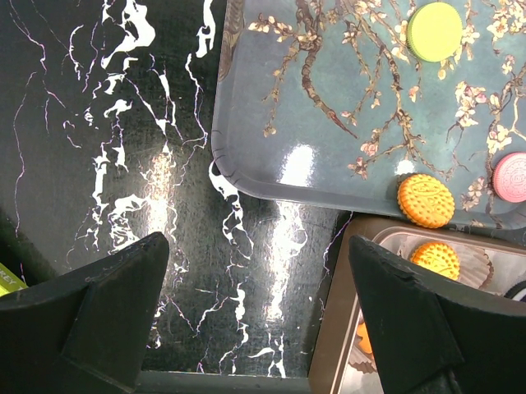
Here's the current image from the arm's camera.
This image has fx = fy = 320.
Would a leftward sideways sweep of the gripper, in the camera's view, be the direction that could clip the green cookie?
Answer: no
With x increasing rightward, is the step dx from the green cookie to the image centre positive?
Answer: no
